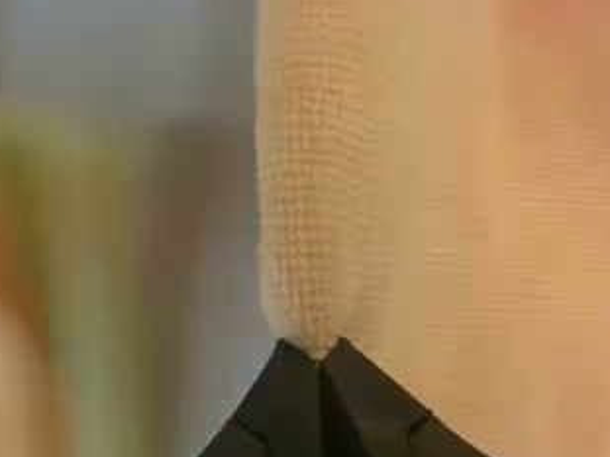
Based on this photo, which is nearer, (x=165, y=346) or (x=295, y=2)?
(x=295, y=2)

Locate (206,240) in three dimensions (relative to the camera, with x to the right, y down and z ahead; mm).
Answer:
(-31, 4, 200)

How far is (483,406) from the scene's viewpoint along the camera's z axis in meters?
0.175

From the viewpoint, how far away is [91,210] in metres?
0.199

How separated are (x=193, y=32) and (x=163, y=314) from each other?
3.49 inches

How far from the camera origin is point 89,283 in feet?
0.664

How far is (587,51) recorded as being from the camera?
18.5cm

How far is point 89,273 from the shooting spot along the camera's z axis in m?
0.202

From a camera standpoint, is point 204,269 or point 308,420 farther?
point 204,269

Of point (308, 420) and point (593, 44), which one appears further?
point (593, 44)

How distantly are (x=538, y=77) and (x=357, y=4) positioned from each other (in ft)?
0.247

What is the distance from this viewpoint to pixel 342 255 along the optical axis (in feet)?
0.389

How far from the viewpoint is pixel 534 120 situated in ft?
0.607

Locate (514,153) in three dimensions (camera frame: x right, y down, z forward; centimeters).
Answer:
(5.7, -2.0, 18.3)

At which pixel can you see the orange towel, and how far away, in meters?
(295, 314), 0.111 meters

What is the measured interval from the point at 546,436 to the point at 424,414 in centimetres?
12.4

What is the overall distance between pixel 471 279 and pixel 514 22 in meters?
0.071

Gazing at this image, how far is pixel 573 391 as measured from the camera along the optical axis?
0.612ft
